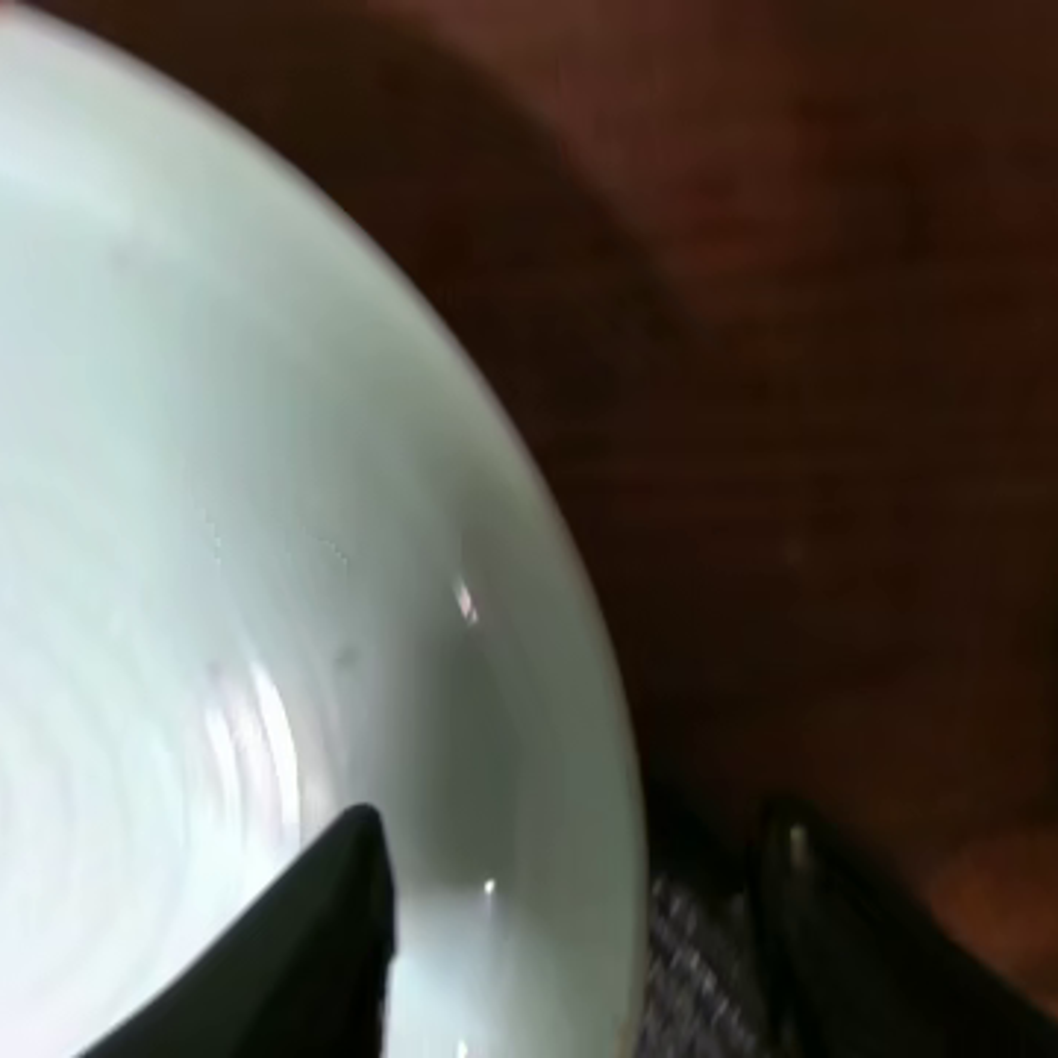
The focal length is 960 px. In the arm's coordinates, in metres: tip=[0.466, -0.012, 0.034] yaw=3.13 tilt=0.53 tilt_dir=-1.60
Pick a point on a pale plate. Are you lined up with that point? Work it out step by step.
Pale plate: pixel (101, 589)
Spot straight below the gripper: (544, 842)
Offset right in the image: about -0.053 m
Offset up in the image: about 0.028 m
Image right, in the arm's axes = (cos(yaw), sin(yaw)) = (cos(3.13), sin(3.13)) = (-1.000, 0.012)
Image up, in the arm's axes = (-sin(yaw), cos(yaw)) = (-0.012, -1.000)
Move = offset right * image right + offset up * image up = -0.053 * (-1.000, 0.012) + 0.028 * (-0.012, -1.000) = (0.053, -0.029) m
Goal = tip + move = (0.466, -0.012) + (0.053, -0.029) = (0.519, -0.041) m
Length of the move = sqrt(0.053^2 + (-0.029)^2) = 0.060 m
Lined up (within 0.02 m)? 0.060 >= 0.02, so no
